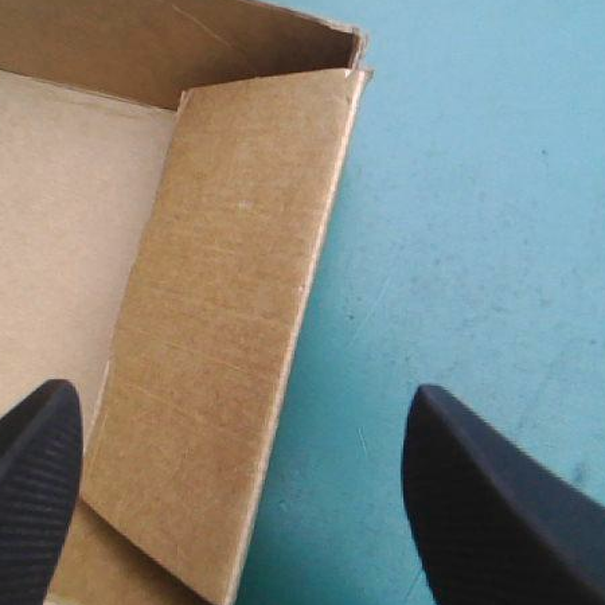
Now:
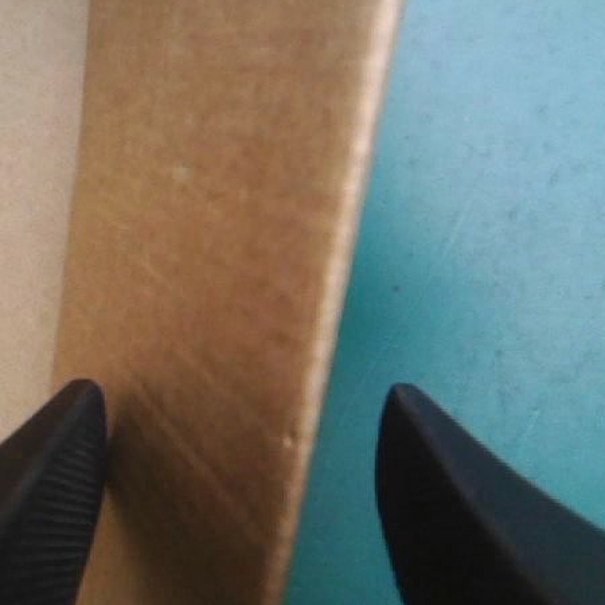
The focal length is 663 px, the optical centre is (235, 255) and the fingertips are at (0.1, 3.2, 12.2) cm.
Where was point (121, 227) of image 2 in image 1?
[196, 235]
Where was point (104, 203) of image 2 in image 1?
[180, 227]
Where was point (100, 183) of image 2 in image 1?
[176, 218]
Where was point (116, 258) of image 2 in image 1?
[190, 250]
